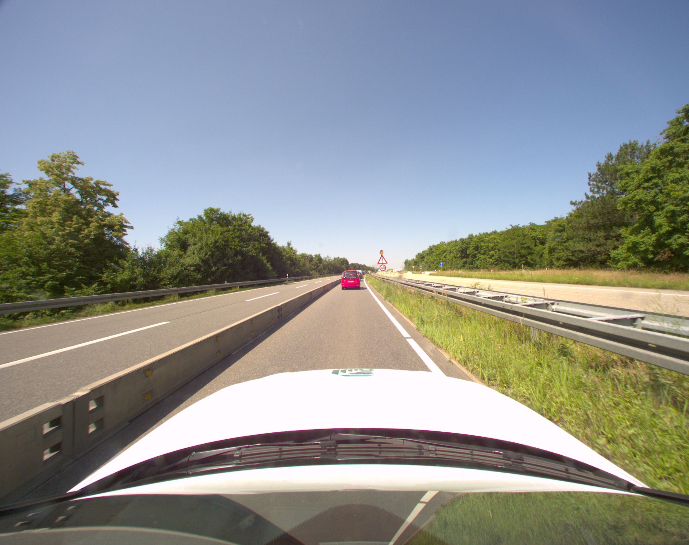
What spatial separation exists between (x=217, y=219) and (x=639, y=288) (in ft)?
112

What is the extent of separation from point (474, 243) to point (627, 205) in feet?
152

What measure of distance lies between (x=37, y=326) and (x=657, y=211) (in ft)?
106

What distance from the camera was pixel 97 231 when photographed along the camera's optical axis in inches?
607

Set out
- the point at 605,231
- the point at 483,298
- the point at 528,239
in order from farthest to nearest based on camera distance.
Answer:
the point at 528,239 → the point at 605,231 → the point at 483,298

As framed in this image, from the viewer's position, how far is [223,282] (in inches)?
933

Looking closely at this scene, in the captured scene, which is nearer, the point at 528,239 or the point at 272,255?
the point at 272,255

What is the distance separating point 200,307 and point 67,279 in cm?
813

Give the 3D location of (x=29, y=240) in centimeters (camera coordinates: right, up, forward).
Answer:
(-1562, 145, 1258)

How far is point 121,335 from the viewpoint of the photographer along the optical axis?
21.5 ft

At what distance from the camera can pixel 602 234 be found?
2692 centimetres

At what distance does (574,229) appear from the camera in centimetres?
3089

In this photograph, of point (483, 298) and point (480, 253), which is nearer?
point (483, 298)

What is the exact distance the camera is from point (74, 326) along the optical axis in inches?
312

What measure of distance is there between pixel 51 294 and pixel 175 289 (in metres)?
4.77

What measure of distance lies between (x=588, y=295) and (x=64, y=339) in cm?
1665

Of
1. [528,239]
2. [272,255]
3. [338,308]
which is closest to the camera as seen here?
[338,308]

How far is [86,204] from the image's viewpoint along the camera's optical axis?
54.3 ft

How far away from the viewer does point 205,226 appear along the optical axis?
92.8 ft

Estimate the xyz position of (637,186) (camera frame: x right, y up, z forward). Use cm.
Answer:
(2064, 593, 1848)

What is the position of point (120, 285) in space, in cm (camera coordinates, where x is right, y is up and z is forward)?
(-1351, -86, 1520)

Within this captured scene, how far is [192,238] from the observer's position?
79.0ft

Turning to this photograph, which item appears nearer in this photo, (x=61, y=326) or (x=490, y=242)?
(x=61, y=326)
